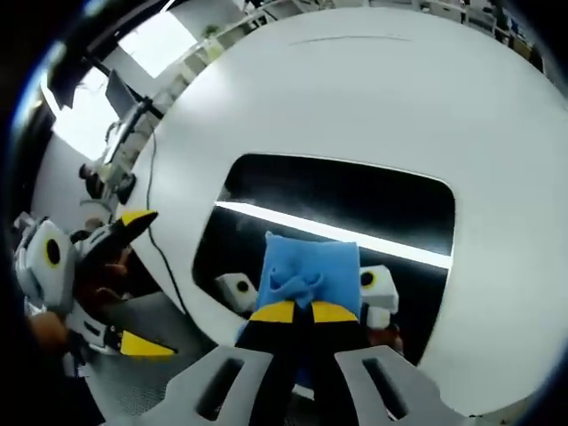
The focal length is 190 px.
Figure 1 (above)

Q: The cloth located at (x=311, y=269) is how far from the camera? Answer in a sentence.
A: The cloth located at (x=311, y=269) is at a depth of 4.7 inches.
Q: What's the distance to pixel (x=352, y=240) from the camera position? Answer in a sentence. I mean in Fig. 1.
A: Pixel (x=352, y=240) sits 5.3 inches from the camera.
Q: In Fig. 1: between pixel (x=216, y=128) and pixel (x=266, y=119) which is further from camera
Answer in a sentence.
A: Of pixel (x=216, y=128) and pixel (x=266, y=119), the more distant from the viewpoint is pixel (x=216, y=128).
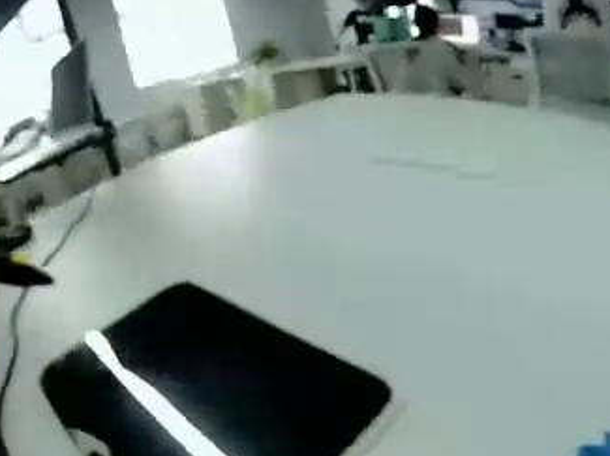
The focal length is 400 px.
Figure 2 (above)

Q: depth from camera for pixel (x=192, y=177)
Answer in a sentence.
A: Looking through the camera, pixel (x=192, y=177) is about 26.6 inches away.
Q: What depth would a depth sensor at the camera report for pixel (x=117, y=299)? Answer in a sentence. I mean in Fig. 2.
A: Measured from the camera, pixel (x=117, y=299) is 13.7 inches away.
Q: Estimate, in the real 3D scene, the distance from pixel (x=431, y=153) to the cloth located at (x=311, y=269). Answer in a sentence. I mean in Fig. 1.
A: Measured point to point, pixel (x=431, y=153) and the cloth located at (x=311, y=269) are 6.0 inches apart.
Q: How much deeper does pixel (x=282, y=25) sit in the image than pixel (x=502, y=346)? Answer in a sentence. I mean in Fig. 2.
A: The depth gap between pixel (x=502, y=346) and the farther pixel (x=282, y=25) is 225.8 inches.
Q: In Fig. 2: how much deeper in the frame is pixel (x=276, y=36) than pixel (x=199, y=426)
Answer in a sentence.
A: The additional distance from the camera to pixel (x=276, y=36), beyond pixel (x=199, y=426), is 226.3 inches.
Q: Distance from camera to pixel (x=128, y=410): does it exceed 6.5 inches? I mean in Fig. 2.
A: yep
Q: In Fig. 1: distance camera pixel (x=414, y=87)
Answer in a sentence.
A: The z-distance from the camera to pixel (x=414, y=87) is 6.4 inches.
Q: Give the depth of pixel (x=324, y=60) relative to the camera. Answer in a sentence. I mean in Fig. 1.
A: Pixel (x=324, y=60) is at a depth of 9.5 inches.
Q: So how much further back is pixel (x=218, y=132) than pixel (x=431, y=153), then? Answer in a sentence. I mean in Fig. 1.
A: The range offset of pixel (x=218, y=132) beyond pixel (x=431, y=153) is 5.0 inches.
